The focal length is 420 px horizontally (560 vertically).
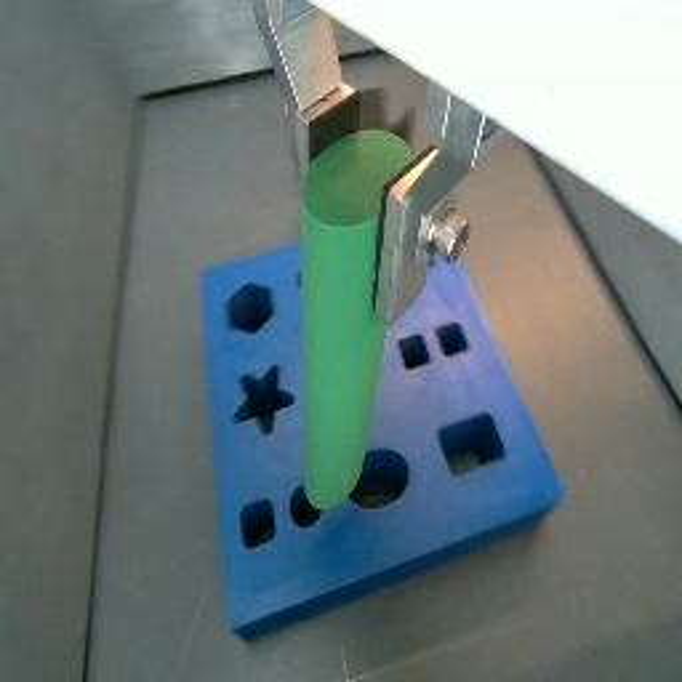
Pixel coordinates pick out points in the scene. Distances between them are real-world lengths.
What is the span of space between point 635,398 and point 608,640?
0.161 meters

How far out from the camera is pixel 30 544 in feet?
0.953

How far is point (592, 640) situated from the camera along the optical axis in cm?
28.4

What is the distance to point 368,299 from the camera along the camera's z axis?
0.138m

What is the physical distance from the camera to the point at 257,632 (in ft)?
0.926

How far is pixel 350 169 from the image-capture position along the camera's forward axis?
0.131m

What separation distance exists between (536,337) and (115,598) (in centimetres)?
39.5

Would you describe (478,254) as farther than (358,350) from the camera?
Yes

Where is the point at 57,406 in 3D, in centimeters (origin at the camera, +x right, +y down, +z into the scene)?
(-22.8, 3.9, 34.2)

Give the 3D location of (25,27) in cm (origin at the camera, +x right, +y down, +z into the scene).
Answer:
(-35.2, -27.1, 47.4)

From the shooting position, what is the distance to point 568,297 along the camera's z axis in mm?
414

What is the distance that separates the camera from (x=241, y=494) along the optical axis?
0.945 ft

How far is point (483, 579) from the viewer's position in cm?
30.4

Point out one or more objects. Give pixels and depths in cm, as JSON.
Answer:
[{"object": "board", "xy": [507, 488], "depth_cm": 28.3}]

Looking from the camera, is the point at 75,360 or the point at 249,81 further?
the point at 249,81

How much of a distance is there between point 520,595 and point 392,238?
0.886 ft

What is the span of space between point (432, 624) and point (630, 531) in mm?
162

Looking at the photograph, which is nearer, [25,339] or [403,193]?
[403,193]
